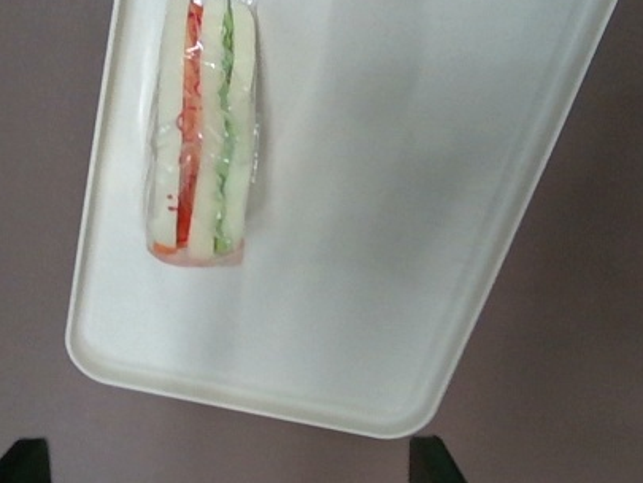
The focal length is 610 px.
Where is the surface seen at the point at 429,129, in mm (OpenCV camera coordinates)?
(64, -68, 373)

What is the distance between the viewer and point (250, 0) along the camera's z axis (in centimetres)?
33.6

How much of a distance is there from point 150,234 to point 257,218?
0.357 ft

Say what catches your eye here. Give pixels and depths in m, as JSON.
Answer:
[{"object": "tray", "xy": [392, 199], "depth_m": 0.389}, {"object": "sandwich", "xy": [205, 121], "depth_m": 0.299}]

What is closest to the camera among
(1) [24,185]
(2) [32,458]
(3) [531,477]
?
(2) [32,458]

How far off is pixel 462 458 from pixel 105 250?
0.310 m

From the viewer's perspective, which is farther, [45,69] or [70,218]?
[70,218]

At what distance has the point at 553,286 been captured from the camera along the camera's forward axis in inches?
16.72

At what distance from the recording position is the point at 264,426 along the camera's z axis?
0.454m

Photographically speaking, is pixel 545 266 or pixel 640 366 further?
pixel 640 366

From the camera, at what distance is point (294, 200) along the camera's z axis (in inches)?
15.12

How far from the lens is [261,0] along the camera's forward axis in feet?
1.102

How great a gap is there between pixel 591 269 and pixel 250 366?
240mm

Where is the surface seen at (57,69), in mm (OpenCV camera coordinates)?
(-153, -100, 341)

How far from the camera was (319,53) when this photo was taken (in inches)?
13.78

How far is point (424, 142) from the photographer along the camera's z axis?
376mm

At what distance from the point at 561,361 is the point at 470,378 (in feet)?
0.213

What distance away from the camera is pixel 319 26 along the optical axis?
344mm
